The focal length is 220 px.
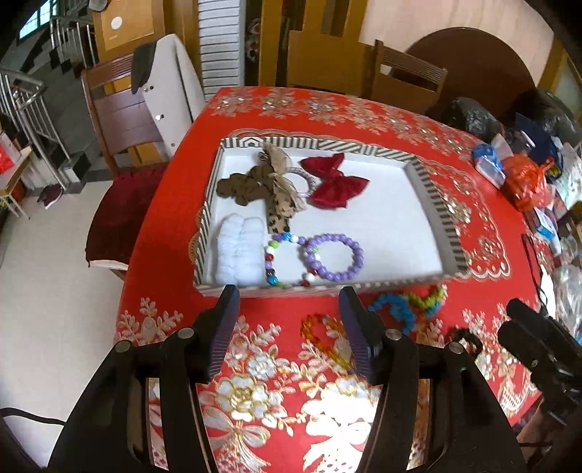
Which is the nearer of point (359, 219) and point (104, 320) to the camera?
point (359, 219)

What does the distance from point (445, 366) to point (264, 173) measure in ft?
0.899

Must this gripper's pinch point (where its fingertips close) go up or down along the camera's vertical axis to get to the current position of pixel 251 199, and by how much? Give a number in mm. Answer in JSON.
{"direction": "up", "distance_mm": 83}

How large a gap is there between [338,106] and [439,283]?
0.455 metres

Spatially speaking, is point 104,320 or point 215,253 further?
point 104,320

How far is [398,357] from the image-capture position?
0.063 meters

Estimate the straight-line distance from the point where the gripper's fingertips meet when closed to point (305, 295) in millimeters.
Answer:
105

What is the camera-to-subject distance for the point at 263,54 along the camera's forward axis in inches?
29.55

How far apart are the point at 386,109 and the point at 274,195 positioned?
1.603 feet

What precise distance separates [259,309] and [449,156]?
56.7cm

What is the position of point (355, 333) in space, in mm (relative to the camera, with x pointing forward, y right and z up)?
(87, 29, -41)

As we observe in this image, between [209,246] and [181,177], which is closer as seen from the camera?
[209,246]

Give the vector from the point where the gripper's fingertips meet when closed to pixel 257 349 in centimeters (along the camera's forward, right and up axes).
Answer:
(6.9, -3.0, -7.5)

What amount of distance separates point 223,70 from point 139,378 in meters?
1.148

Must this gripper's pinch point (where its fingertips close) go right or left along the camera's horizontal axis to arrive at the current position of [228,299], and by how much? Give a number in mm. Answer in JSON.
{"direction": "left", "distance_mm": 28}

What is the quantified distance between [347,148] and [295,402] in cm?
35.2

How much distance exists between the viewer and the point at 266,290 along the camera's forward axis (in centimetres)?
20.0

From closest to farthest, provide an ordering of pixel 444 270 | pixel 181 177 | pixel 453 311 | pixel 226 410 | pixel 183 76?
pixel 226 410, pixel 453 311, pixel 444 270, pixel 181 177, pixel 183 76

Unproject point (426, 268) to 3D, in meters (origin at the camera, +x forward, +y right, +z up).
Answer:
(0.262, 0.188, -0.042)

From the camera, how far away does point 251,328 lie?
0.211 m

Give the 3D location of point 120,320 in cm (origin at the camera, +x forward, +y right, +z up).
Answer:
(19.2, -19.3, -9.5)

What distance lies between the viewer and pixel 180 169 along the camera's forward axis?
318 millimetres

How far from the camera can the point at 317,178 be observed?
32.1cm

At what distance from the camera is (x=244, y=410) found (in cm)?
16.5

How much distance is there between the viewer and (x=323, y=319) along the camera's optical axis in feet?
0.726

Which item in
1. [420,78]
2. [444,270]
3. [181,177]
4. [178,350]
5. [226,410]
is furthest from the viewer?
[420,78]

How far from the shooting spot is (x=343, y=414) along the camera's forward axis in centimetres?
16.9
